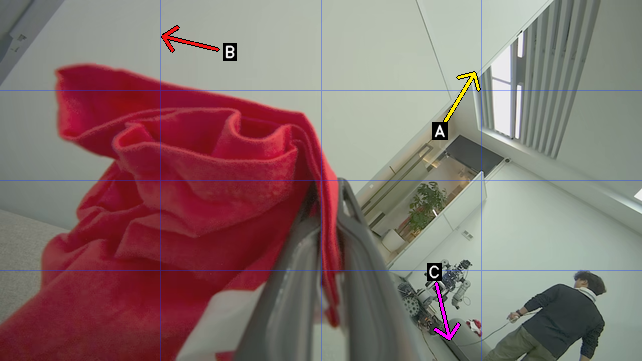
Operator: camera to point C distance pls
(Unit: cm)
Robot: About 268.3 centimeters.
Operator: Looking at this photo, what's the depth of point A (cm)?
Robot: 95.8 centimeters or so.
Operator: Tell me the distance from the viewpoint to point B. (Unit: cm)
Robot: Around 46.1 centimeters.
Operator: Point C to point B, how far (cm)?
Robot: They're about 351.8 centimeters apart.
